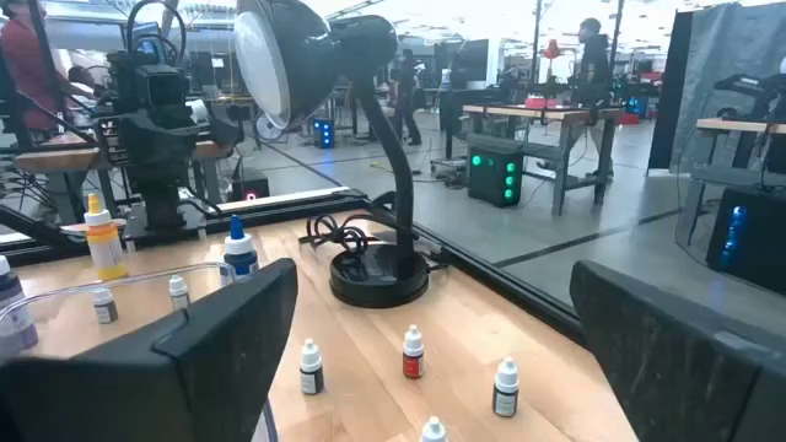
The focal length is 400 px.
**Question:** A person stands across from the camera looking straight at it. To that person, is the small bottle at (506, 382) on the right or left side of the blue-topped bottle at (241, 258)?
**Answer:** left

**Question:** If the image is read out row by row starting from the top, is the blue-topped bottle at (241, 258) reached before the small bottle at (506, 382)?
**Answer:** yes

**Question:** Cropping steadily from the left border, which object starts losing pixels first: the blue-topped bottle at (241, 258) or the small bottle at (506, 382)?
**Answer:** the blue-topped bottle

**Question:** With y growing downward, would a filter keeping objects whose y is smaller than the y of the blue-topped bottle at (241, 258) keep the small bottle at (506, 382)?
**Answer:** no

